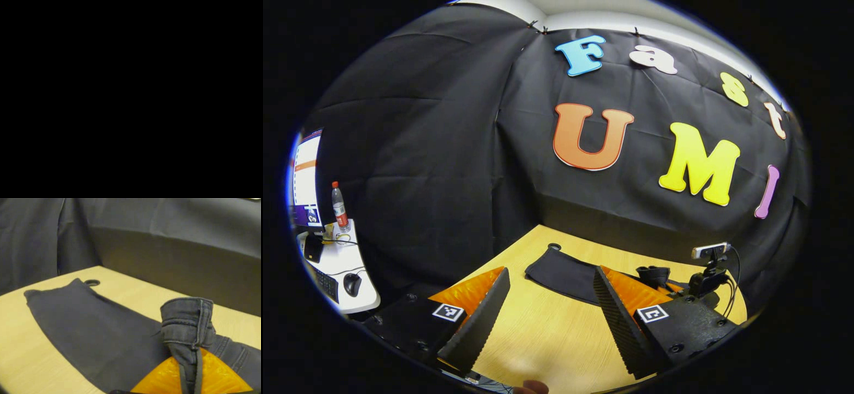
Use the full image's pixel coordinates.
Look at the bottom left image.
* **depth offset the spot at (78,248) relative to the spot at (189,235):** 33 cm.
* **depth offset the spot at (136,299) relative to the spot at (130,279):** -13 cm.
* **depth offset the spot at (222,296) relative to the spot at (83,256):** -30 cm.
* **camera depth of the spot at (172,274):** 44 cm.
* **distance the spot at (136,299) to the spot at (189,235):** 23 cm.
